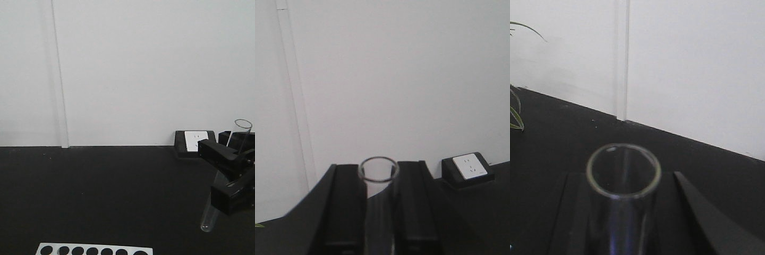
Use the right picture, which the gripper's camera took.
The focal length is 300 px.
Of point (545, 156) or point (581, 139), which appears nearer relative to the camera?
point (545, 156)

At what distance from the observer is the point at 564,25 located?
2.871 feet

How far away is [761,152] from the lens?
0.78m

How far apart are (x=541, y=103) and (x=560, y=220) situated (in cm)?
95.5

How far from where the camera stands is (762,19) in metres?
0.64

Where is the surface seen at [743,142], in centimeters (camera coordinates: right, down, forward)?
(26.5, 3.7, 78.6)

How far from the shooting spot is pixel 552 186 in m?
0.66

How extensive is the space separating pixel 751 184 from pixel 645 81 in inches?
14.47

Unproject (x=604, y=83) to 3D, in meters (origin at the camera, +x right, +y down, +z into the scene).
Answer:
(-0.099, -0.133, 0.905)

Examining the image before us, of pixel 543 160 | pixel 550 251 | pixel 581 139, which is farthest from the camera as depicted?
pixel 581 139

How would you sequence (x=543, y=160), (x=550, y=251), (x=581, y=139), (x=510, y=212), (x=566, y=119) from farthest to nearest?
(x=566, y=119) → (x=581, y=139) → (x=543, y=160) → (x=510, y=212) → (x=550, y=251)

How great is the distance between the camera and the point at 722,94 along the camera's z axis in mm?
753

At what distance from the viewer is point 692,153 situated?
2.600 ft

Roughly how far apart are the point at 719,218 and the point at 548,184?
0.62m

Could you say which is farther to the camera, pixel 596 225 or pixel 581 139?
pixel 581 139

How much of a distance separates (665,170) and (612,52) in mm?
357

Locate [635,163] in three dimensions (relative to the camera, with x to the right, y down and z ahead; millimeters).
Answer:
(-1, 12, 101)

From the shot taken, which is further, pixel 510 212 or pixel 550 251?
pixel 510 212

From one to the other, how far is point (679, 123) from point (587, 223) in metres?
0.77

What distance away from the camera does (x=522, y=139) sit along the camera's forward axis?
31.83 inches

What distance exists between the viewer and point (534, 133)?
2.747 feet

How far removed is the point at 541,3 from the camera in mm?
877

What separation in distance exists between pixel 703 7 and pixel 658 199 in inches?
26.23
